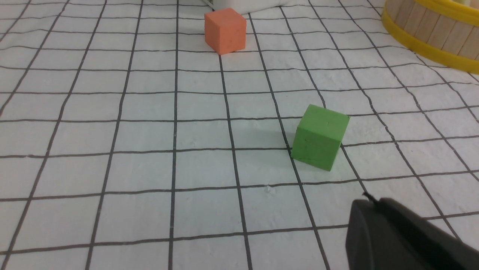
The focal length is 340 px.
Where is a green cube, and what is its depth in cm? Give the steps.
Position in the image: (319, 137)
Opposite edges: (309, 164), (328, 109)
Apparent size = sqrt((328 - 309)**2 + (164 - 109)**2) = 58 px
Physical size ~ 4.8 cm
Distance = focal length * physical size / apparent size = 340 * 4.8 / 58 = 28.1 cm
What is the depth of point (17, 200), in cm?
23.9
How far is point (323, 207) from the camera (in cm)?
25.2
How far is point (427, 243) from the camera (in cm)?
9.0
